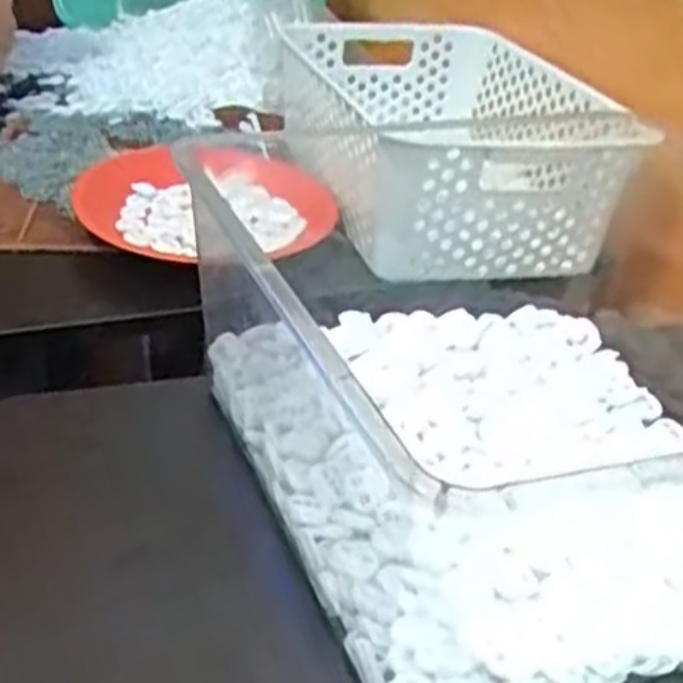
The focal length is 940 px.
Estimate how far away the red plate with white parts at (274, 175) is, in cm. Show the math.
Edge pixels: (69, 202), (336, 202)
Real size ~ 21.1 cm
Size in pixels = 336 - 69 = 267 px
Depth = focal length * real size / size in pixels = 940 * 21.1 / 267 = 74.3 cm
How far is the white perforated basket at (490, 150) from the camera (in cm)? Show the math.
Edge pixels: (287, 138), (663, 136)
Real size ~ 31.0 cm
Size in pixels = sqrt((663 - 287)**2 + (138 - 136)**2) = 376 px
Depth = focal length * real size / size in pixels = 940 * 31.0 / 376 = 77.5 cm
